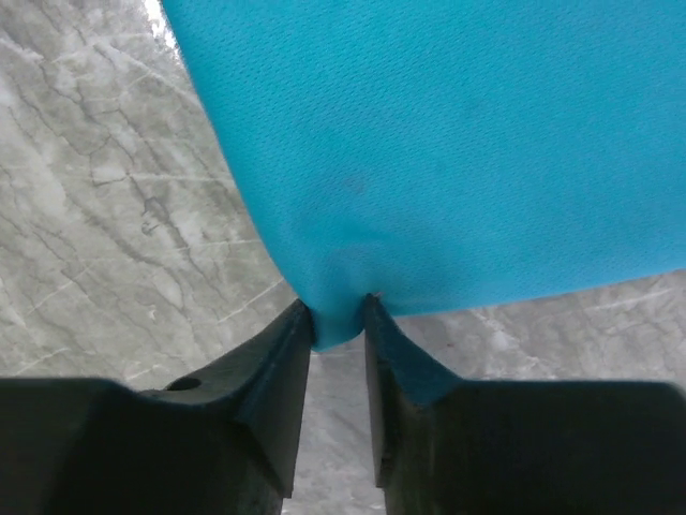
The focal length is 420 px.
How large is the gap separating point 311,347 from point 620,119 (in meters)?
0.119

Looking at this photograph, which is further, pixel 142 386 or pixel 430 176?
pixel 142 386

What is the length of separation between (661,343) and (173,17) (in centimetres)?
19.7

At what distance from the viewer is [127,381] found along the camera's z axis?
0.165 meters

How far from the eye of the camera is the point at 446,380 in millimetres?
77

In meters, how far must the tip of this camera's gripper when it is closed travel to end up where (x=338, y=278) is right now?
0.015

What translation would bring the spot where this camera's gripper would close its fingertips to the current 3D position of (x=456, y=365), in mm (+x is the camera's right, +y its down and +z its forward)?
(45, 23, 12)

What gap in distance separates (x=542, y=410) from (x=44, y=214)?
0.161 meters

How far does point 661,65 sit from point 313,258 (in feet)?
0.374

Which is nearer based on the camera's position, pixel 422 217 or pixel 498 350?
pixel 422 217

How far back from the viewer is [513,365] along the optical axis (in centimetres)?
16.1

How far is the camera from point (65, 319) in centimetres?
15.5

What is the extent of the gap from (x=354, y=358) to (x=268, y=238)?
0.058 metres

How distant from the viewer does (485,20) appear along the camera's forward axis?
0.112m

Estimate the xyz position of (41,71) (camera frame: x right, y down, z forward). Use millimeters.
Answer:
(-92, -54, 123)

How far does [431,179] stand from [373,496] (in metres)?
0.144

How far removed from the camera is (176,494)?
46 mm

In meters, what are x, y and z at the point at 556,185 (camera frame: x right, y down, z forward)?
(0.063, -0.022, 0.129)

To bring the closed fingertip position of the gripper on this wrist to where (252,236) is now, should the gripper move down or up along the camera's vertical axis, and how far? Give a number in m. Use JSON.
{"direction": "up", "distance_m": 0.025}

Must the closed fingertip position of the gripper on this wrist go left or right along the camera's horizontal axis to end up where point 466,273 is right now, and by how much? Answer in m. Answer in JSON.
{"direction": "right", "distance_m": 0.044}

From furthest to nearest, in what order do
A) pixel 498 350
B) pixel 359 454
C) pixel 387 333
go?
1. pixel 359 454
2. pixel 498 350
3. pixel 387 333

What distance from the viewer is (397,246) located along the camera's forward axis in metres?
0.135

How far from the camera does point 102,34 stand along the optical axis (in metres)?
0.120

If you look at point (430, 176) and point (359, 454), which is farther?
point (359, 454)

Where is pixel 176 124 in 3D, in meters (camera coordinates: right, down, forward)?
(-0.054, -0.040, 0.129)

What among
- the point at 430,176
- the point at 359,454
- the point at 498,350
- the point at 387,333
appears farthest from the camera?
the point at 359,454

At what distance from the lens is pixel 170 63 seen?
0.402ft
